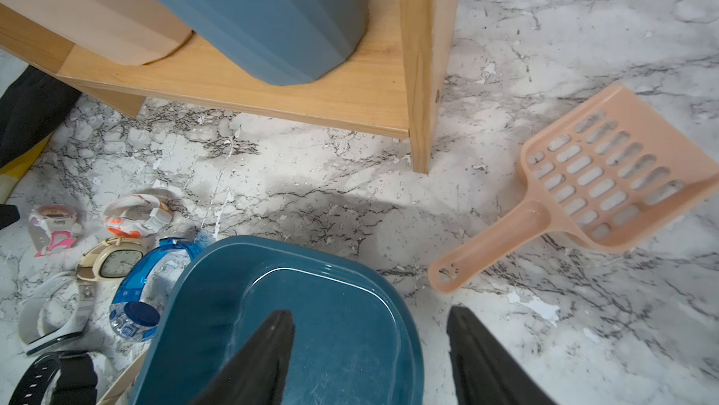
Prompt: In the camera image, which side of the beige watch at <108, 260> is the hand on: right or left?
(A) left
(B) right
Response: (B)

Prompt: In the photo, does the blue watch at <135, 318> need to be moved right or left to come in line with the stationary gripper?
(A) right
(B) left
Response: (A)

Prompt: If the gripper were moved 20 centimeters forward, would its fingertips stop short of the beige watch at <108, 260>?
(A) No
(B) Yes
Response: (A)

